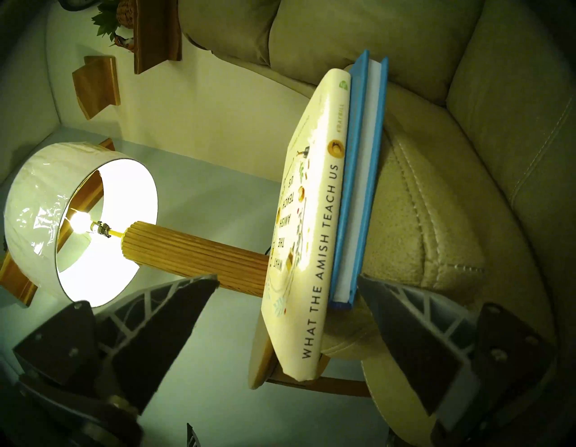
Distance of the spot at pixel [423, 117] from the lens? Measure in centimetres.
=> Roughly 26.2 cm from the viewpoint.
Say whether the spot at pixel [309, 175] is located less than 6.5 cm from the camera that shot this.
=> No.
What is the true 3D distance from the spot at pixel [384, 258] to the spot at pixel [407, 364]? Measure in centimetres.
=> Roughly 5.2 cm in a straight line.
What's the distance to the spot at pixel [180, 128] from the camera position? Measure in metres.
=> The camera is 1.243 m from the spot at pixel [180, 128].
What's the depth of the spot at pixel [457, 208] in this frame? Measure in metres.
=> I'd say 0.105 m.
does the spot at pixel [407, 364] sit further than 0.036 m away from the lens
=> Yes.
